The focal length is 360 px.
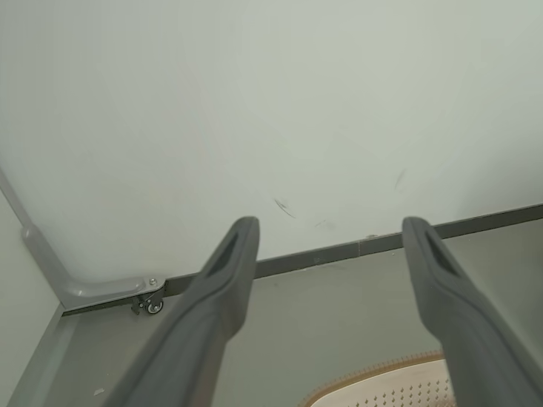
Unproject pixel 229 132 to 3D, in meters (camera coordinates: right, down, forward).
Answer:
(-0.081, -0.141, 0.744)

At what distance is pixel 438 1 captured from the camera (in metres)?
0.62

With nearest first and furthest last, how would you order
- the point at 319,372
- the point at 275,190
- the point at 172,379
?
the point at 172,379
the point at 319,372
the point at 275,190

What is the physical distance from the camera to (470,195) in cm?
82.9

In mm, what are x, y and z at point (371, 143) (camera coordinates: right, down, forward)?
(215, -131, 757)

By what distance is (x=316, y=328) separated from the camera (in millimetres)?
736

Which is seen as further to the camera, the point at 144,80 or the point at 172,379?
the point at 144,80

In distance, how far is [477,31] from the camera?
0.64 metres

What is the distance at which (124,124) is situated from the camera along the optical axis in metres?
0.74

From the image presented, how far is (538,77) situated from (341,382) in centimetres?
74.1

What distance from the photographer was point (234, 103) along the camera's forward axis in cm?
71.7

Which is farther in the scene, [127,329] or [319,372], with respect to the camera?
[127,329]

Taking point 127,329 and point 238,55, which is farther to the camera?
point 127,329

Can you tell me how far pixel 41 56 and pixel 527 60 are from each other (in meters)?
0.93

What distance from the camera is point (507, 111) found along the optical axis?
0.72 m

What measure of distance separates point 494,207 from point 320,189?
469 millimetres

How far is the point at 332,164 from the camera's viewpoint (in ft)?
2.56

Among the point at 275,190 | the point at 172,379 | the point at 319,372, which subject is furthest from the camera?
the point at 275,190

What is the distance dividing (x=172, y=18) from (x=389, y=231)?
2.107ft

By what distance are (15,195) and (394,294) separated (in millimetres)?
805

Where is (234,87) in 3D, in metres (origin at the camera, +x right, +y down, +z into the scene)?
(-0.068, -0.220, 0.702)

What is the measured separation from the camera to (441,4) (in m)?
0.62

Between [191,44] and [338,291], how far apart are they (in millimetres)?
583
